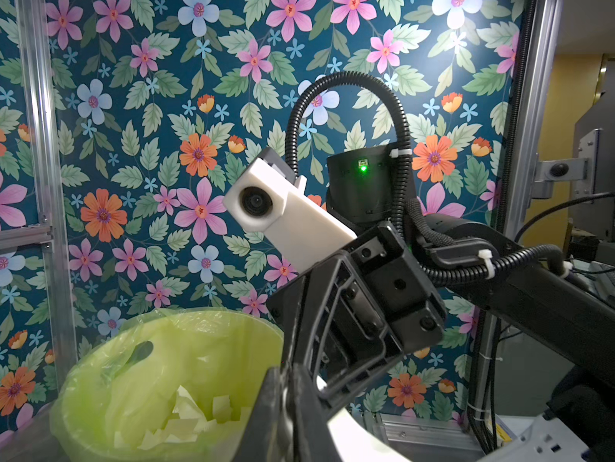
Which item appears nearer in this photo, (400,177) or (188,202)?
(400,177)

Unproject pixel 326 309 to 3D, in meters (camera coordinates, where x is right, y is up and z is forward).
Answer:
(0.010, -0.041, 0.143)

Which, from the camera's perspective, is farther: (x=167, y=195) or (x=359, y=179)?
(x=167, y=195)

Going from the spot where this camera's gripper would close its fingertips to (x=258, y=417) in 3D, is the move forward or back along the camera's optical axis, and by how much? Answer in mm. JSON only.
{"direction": "back", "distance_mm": 29}

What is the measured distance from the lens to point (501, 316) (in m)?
0.23

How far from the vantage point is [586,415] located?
0.888 feet

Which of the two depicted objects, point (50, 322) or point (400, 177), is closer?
point (400, 177)

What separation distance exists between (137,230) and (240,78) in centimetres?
39.7

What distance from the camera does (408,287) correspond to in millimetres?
159

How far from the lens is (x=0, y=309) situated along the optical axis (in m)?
0.49

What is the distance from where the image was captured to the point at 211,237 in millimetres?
585

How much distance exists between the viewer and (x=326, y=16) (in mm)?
514

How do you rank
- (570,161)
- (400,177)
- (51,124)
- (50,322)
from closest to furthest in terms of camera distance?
(400,177), (570,161), (51,124), (50,322)

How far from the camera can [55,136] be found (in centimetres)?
55.1

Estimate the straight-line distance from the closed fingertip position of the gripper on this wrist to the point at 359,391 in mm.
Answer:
64

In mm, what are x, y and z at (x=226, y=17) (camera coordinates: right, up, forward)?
(-167, 406, 518)

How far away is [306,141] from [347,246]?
41.9cm

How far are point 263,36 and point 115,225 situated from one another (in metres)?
0.51

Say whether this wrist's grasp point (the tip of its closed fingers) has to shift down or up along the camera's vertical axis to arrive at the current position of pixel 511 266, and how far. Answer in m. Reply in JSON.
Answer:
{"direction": "up", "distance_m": 0.024}

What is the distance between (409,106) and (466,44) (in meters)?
0.14

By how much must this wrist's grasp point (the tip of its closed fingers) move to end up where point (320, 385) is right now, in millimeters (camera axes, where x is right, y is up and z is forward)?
(13, -24, 39)

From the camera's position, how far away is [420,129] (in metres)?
0.54

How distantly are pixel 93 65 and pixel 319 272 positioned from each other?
70.7 centimetres

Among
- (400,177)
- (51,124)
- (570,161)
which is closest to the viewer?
(400,177)

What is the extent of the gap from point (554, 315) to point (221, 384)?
0.46m

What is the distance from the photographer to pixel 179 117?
1.787ft

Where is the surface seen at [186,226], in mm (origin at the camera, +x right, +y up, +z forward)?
(-282, 9, 581)
